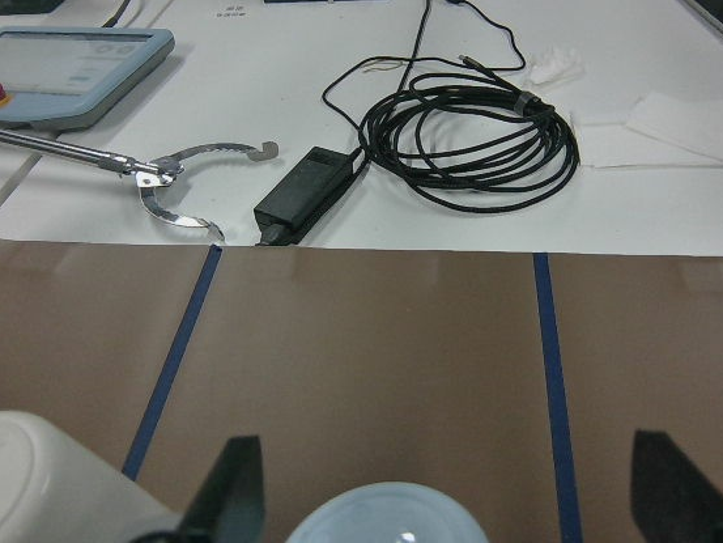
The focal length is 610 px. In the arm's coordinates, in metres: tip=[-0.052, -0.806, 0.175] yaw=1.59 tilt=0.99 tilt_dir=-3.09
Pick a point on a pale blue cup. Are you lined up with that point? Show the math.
Pale blue cup: pixel (385, 513)
Spot straight below the gripper: below the image
Gap right in the image ≈ -0.017 m
Gap up in the image ≈ -0.012 m, ignoring height (the point only appears above the landing spot because of the viewpoint)
Image right, in the arm's axes = (cos(yaw), sin(yaw)) = (cos(1.59), sin(1.59)) = (-0.019, 1.000)
Image up, in the arm's axes = (-sin(yaw), cos(yaw)) = (-1.000, -0.019)
Move = gap right · image right + gap up · image up = -0.017 · (-0.019, 1.000) + (-0.012) · (-1.000, -0.019) = (0.012, -0.017) m
Target = tip + move = (-0.052, -0.806) + (0.012, -0.017) = (-0.040, -0.823) m
Distance to move = √(0.012² + (-0.017)²) = 0.021 m
Lined up (within 0.02 m)? 0.021 ≥ 0.02, so no
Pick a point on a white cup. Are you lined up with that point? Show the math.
White cup: pixel (38, 471)
Spot straight below the gripper: below the image
Gap right in the image ≈ -0.114 m
Gap up in the image ≈ 0.001 m
Image right, in the arm's axes = (cos(yaw), sin(yaw)) = (cos(1.59), sin(1.59)) = (-0.019, 1.000)
Image up, in the arm's axes = (-sin(yaw), cos(yaw)) = (-1.000, -0.019)
Move = gap right · image right + gap up · image up = -0.114 · (-0.019, 1.000) + 0.001 · (-1.000, -0.019) = (0.001, -0.114) m
Target = tip + move = (-0.052, -0.806) + (0.001, -0.114) = (-0.051, -0.920) m
Distance to move = √(0.001² + (-0.114)²) = 0.114 m
Lined up (within 0.02 m)? 0.114 ≥ 0.02, so no
